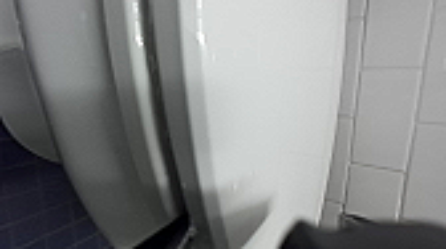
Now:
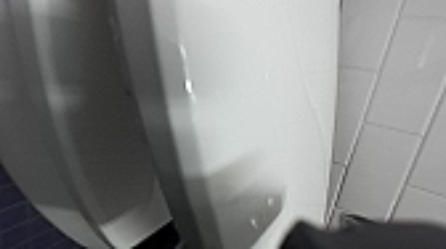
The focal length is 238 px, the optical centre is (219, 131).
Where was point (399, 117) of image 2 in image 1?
out of view
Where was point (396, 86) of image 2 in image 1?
out of view
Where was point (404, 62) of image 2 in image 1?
out of view
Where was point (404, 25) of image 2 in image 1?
out of view
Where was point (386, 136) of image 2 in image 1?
out of view
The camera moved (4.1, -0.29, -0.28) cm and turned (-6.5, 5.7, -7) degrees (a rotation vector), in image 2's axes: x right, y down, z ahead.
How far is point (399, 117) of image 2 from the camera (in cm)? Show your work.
Same point in image 1: out of view, so can't triangulate
Depth by eye ≈ 39.8 cm
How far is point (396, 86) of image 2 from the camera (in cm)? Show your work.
Same point in image 1: out of view, so can't triangulate
Depth by eye ≈ 38.8 cm
